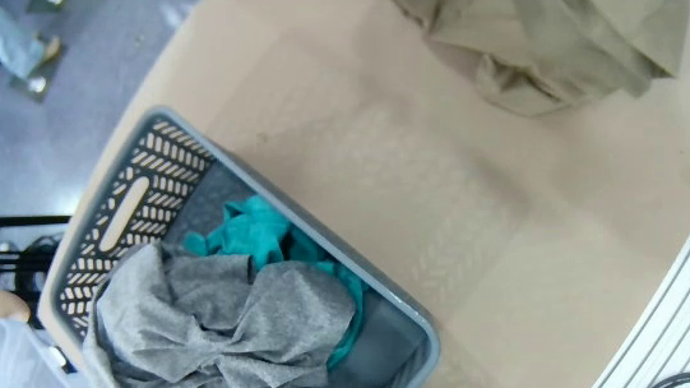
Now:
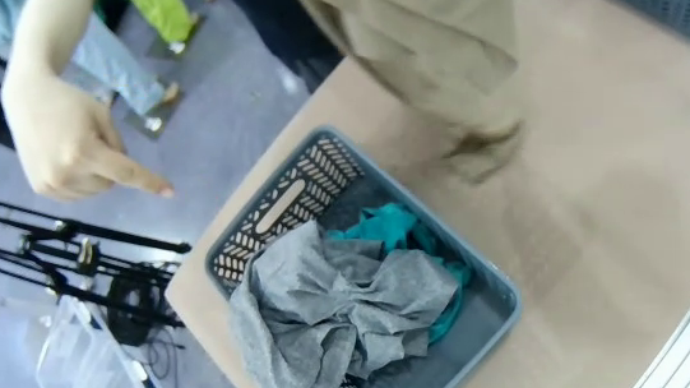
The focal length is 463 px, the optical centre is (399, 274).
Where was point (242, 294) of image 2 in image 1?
[91, 348]
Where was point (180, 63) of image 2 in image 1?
[60, 14]
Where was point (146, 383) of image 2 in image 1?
[66, 368]
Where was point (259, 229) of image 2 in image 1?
[104, 246]
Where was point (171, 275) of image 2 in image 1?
hidden
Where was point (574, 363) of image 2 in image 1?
[511, 374]
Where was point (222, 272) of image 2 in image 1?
[73, 308]
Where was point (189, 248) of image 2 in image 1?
hidden
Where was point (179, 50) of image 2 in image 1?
[58, 0]
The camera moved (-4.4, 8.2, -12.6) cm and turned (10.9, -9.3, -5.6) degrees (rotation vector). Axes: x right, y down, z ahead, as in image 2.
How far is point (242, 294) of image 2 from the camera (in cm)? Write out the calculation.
In image 1: (91, 348)
Lens distortion: too large to triangulate
Depth by eye ≈ 46.8 cm
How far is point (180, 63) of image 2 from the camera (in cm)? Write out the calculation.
In image 1: (60, 14)
Lens distortion: too large to triangulate
Depth by eye ≈ 201.2 cm
